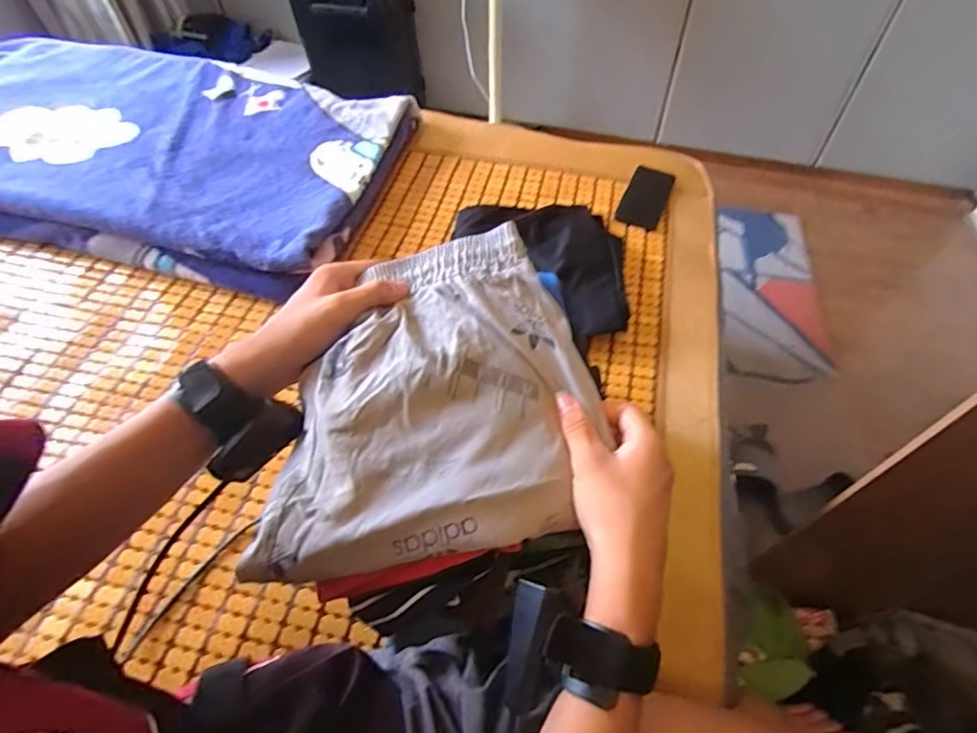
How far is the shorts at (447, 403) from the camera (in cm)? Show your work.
Edges: (513, 223), (243, 581)
Actual span across the line of sight ~ 34.2 cm
Span in the image = sqrt((513 - 243)**2 + (581 - 223)**2) = 448 px
Focal length ~ 510 px
Distance = focal length * actual span / span in the image = 510 * 34.2 / 448 = 38.9 cm
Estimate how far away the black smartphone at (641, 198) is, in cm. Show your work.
Edges: (656, 169), (633, 226)
Actual span across the line of sight ~ 11.1 cm
Span in the image = sqrt((656 - 633)**2 + (226 - 169)**2) = 61 px
Distance = focal length * actual span / span in the image = 510 * 11.1 / 61 = 92.8 cm
